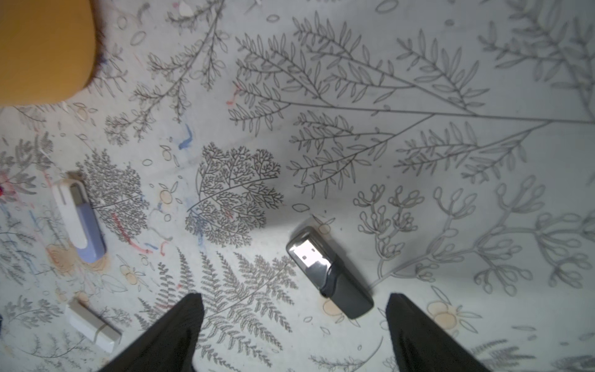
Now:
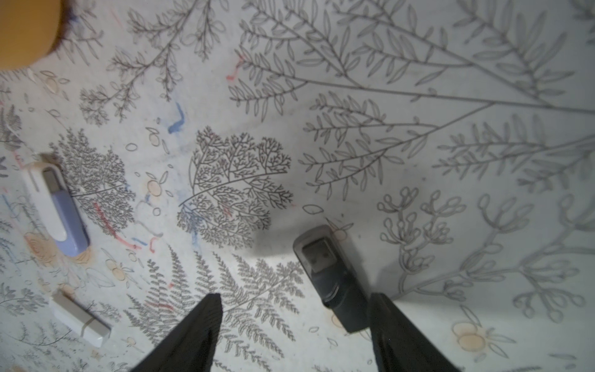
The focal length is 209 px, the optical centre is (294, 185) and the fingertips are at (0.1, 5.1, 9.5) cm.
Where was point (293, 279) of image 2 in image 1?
[287, 272]
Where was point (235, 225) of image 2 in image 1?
[236, 225]
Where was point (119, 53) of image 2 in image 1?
[140, 87]
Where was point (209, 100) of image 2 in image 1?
[212, 121]
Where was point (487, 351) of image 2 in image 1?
[459, 328]
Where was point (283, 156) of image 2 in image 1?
[273, 163]
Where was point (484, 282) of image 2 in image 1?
[447, 263]
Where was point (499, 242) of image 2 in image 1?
[454, 227]
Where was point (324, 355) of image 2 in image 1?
[318, 344]
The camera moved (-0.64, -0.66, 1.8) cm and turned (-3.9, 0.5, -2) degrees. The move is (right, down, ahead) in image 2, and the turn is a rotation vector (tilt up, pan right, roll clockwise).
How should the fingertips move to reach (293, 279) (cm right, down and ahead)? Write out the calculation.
In image 1: (287, 272)
Lens distortion: small
With the camera's turn undone = (287, 272) rotated by (3.9, -0.5, 2) degrees = (283, 255)
Shift in y = 255 - 279 = -24 px
Pixels from centre = 255 - 185 = 70 px
Depth = (focal length × move down - pixels from centre × move ahead) / shift = (209 × (-0.66) - 70 × 1.8) / (-24) = (-137.94 - 126) / (-24) = -263.94 / (-24) = 11.0 cm
Right of the camera ≈ -0.1 cm
Down from the camera ≈ 4.6 cm
Offset = (right, down, depth) - fingertips = (-0.1, 4.6, 11.0) - (0.1, 5.1, 9.5) = (-0.2, -0.5, 1.5) cm
Between the fingers? no
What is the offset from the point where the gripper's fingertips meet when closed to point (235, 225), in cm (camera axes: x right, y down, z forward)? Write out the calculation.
In image 1: (236, 225)
Lens distortion: small
With the camera's turn undone = (236, 225) rotated by (3.9, -0.5, 2) degrees = (234, 208)
Shift in y = 208 - 225 = -17 px
Pixels from centre = 208 - 185 = 23 px
Depth = (focal length × move down - pixels from centre × move ahead) / shift = (209 × (-0.66) - 23 × 1.8) / (-17) = (-137.94 - 41.4) / (-17) = -179.34 / (-17) = 10.5 cm
Right of the camera = (x - centre x) × depth / focal length = (235 - 294) × 10.5 / 209 = -3.0 cm
Down from the camera = (y - centre y) × depth / focal length = (225 - 185) × 10.5 / 209 = 2.0 cm
Offset = (right, down, depth) - fingertips = (-3.0, 2.0, 10.5) - (0.1, 5.1, 9.5) = (-3.1, -3.1, 1.0) cm
Between the fingers? no
